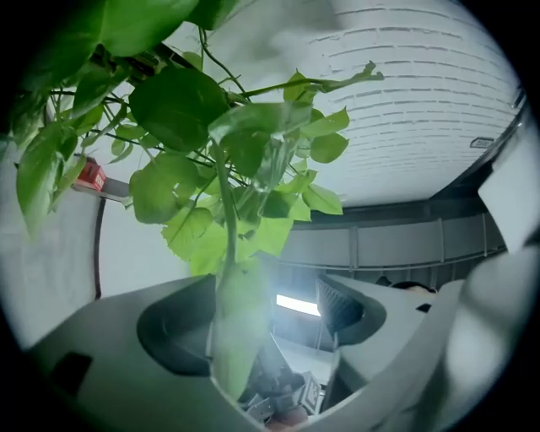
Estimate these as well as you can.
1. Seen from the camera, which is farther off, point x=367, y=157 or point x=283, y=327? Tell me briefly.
For point x=367, y=157 versus point x=283, y=327, the deeper object is point x=283, y=327.
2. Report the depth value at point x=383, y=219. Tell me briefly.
The range from the camera to point x=383, y=219 is 1.63 m.
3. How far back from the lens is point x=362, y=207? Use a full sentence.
The estimated depth of point x=362, y=207 from the camera is 1.84 m.
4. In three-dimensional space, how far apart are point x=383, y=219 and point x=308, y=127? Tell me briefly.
The 3D distance between point x=383, y=219 and point x=308, y=127 comes to 2.27 m.
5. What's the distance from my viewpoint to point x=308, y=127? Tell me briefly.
The camera is separated from point x=308, y=127 by 0.20 m.
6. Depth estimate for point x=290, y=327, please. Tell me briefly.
The camera depth at point x=290, y=327 is 1.99 m.
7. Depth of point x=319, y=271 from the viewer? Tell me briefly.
Point x=319, y=271 appears at a camera distance of 2.02 m.
